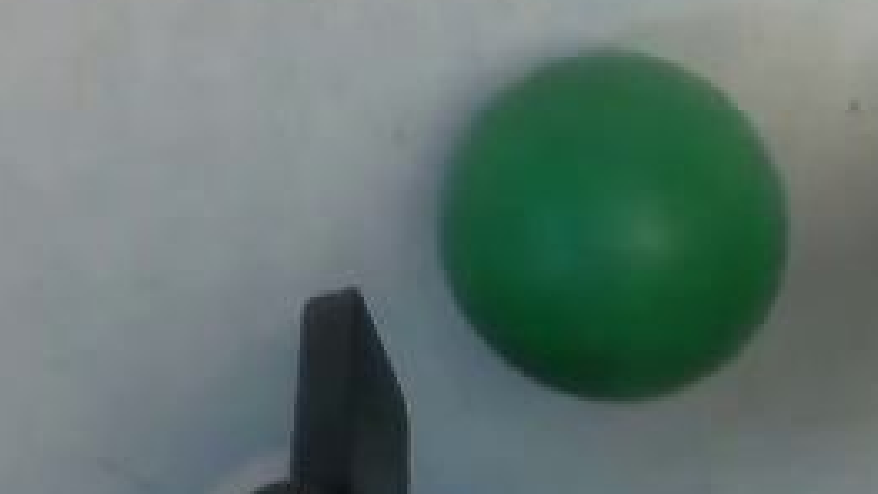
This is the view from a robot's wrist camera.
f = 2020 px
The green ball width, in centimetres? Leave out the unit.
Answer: 4.3
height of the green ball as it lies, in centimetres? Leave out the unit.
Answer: 3.9
